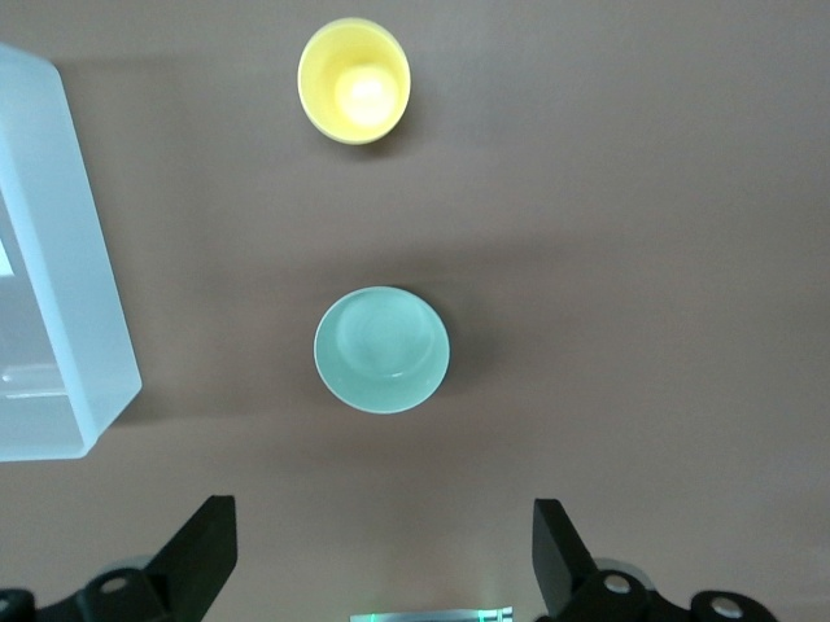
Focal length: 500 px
[INFO] width of the pale teal-green bowl: 0.128 m
[INFO] distance camera to the small yellow tapered cup: 0.406 m
[INFO] the pale teal-green bowl z-depth: 0.501 m
